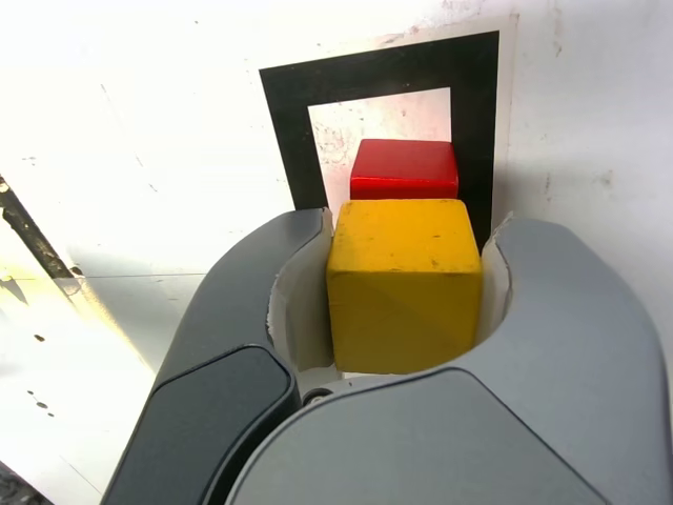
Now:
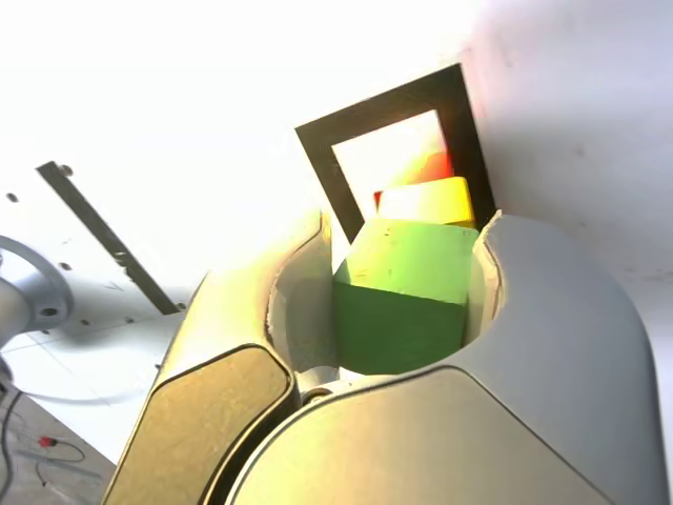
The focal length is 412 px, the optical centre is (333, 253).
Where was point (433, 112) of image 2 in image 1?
[447, 90]
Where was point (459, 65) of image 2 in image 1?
[496, 34]
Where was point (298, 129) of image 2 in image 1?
[264, 74]
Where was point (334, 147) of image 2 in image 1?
[311, 109]
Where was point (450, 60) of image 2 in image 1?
[487, 23]
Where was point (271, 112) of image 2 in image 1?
[234, 40]
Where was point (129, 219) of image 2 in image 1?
[14, 146]
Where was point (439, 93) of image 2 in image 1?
[460, 66]
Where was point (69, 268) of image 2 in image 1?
out of view
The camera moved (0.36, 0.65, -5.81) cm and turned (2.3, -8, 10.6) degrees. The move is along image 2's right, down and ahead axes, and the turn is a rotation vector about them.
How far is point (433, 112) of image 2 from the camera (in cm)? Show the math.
Same point in image 1: (447, 90)
Lens distortion: small
Corrected for the turn = (447, 90) rotated by (-2.3, 8, -10.6) degrees = (477, 78)
Parallax in x = 477 - 433 = 44 px
Pixels from centre = 477 - 333 = 144 px
Depth = (focal length * move right - pixels from centre * move ahead) / parallax = (412 * 0.36 - 144 * (-5.81)) / 44 = (148.32 - (-836.64)) / 44 = 984.96 / 44 = 22.4 cm
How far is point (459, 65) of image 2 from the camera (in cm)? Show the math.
Same point in image 1: (496, 34)
Lens distortion: small
Corrected for the turn = (496, 34) rotated by (-2.3, 8, -10.6) degrees = (517, 10)
Parallax in x = 517 - 459 = 58 px
Pixels from centre = 517 - 333 = 184 px
Depth = (focal length * move right - pixels from centre * move ahead) / parallax = (412 * 0.36 - 184 * (-5.81)) / 58 = (148.32 - (-1069.04)) / 58 = 1217.36 / 58 = 21.0 cm
